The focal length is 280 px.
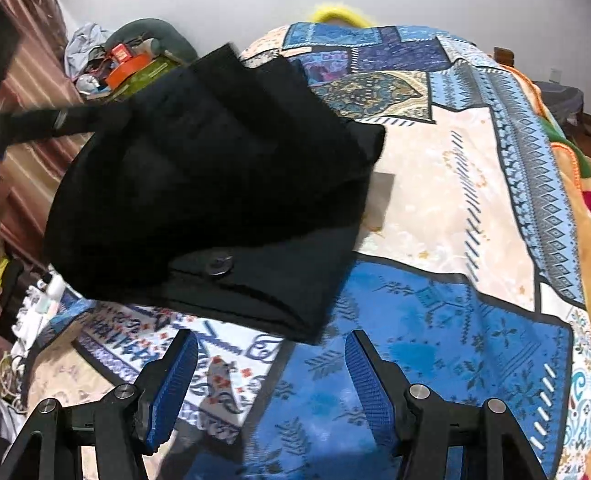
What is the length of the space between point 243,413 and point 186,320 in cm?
6.4

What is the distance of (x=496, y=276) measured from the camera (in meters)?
0.161

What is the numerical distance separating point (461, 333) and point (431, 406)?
0.297ft

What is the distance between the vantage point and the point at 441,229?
7.22 inches

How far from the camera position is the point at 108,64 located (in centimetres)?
121.3

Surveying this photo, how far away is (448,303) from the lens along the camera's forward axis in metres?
0.144

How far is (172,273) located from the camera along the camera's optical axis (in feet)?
0.532

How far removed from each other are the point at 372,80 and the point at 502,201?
0.264 meters

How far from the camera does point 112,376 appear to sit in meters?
0.124

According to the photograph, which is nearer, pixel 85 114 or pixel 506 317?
pixel 85 114

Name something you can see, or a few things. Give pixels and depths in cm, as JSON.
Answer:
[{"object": "black pants", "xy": [205, 210], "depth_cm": 15.0}]

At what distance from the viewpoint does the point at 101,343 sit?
5.70 inches

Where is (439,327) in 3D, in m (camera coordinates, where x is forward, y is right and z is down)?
(0.135, 0.081, 0.046)

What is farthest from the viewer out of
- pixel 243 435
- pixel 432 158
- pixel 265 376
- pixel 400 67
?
pixel 400 67

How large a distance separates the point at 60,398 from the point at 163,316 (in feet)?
0.331

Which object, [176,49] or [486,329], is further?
[176,49]

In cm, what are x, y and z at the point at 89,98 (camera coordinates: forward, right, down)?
(120.9, -121.5, -91.4)

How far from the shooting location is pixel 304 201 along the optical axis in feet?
0.560
